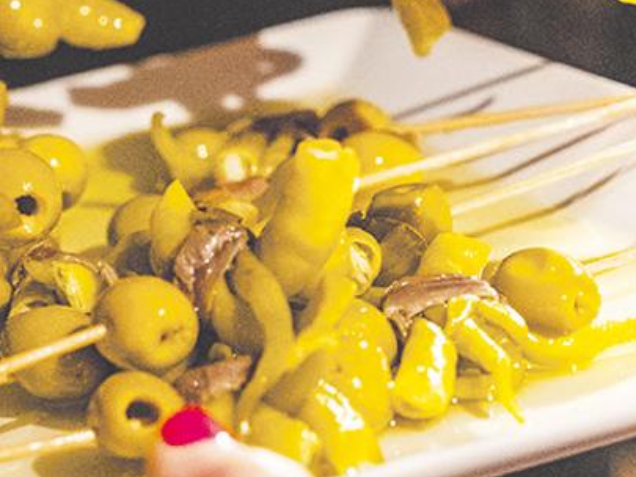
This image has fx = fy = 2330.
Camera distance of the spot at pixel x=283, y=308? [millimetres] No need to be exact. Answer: About 433mm
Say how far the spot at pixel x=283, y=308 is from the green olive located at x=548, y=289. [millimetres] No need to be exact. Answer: About 58mm
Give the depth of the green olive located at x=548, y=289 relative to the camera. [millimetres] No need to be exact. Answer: About 457mm
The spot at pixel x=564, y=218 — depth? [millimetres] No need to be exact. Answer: About 527mm
